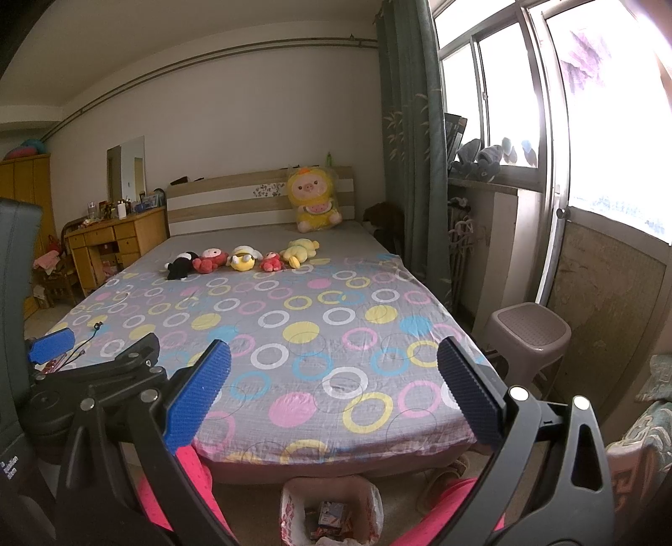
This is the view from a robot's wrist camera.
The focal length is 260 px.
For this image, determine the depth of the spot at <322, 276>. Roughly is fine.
approx. 112 centimetres
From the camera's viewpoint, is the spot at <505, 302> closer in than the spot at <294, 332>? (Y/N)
N
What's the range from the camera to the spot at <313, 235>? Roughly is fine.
approx. 177 centimetres
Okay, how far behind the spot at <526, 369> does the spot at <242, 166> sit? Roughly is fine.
approx. 146 centimetres
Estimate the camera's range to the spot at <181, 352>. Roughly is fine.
approx. 63 centimetres
